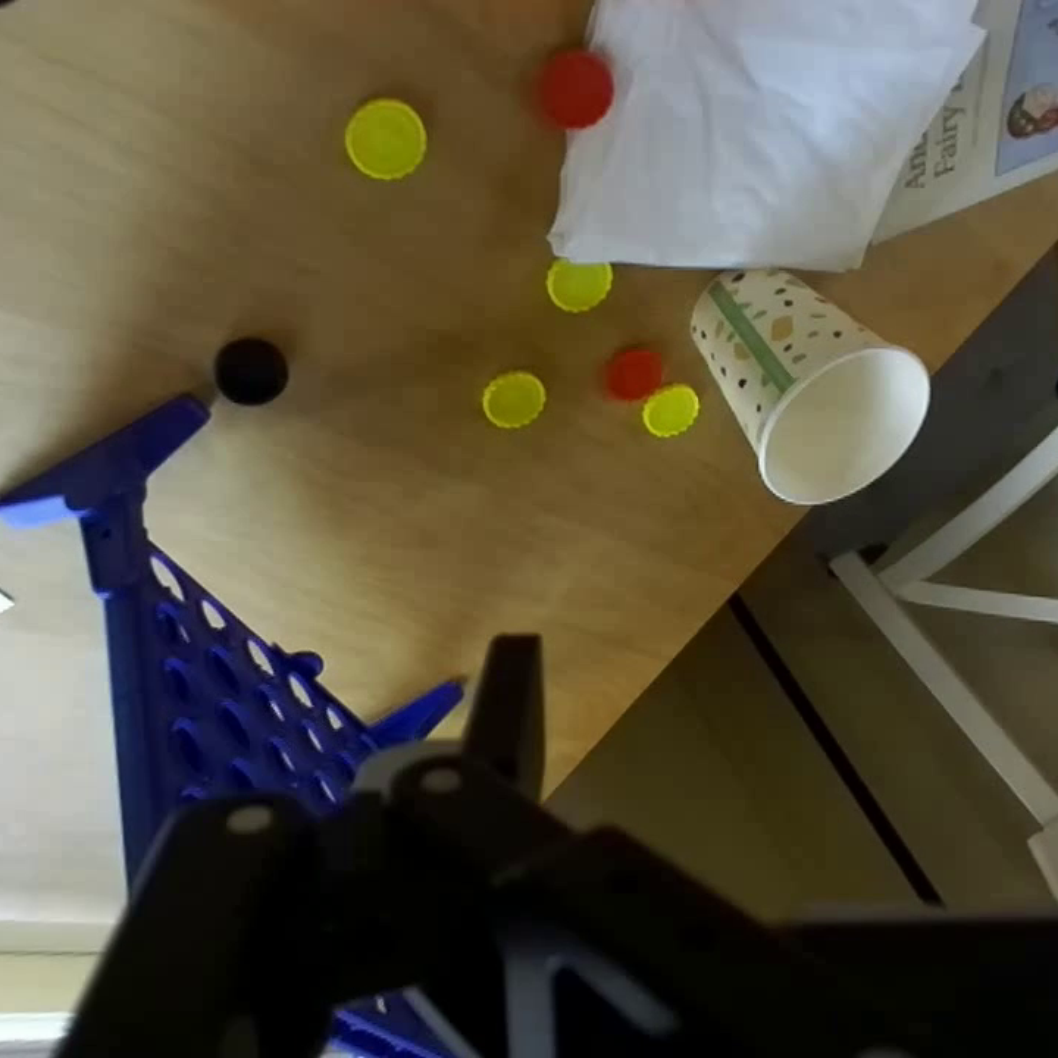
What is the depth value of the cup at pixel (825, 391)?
It's 20.2 in away.
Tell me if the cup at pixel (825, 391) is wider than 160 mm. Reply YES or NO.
NO.
